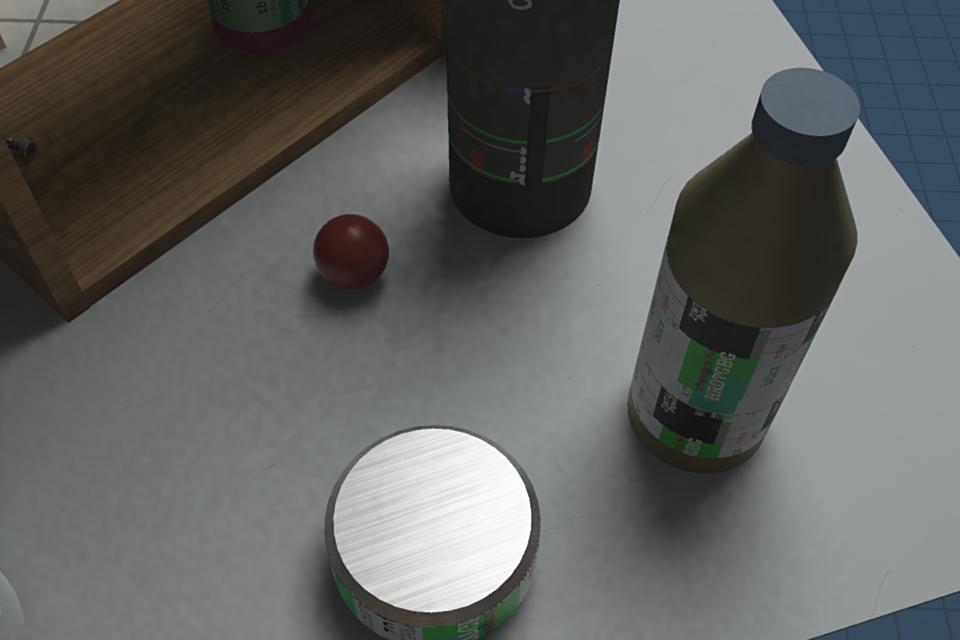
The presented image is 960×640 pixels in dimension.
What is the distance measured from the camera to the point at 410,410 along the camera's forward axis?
18.49 inches

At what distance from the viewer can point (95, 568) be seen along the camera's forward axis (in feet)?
1.40

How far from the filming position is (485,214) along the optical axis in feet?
1.71

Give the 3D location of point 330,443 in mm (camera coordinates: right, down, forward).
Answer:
(-67, 55, 460)

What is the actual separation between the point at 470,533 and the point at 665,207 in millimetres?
225

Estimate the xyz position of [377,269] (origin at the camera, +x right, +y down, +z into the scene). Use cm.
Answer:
(-4.9, -2.4, 49.0)

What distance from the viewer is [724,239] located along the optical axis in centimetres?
34.3

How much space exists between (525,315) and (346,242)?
93mm

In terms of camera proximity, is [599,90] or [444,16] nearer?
[599,90]

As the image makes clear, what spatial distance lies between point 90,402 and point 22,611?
0.324 feet

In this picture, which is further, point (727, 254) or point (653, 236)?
point (653, 236)

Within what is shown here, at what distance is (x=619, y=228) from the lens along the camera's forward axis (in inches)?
20.99

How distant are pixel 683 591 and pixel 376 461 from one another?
5.37 inches

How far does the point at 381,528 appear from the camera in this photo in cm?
39.9

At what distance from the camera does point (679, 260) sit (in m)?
0.36

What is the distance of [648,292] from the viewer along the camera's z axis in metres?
0.51

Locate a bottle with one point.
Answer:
(747,278)

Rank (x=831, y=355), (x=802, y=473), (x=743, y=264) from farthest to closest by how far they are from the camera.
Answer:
(x=831, y=355)
(x=802, y=473)
(x=743, y=264)
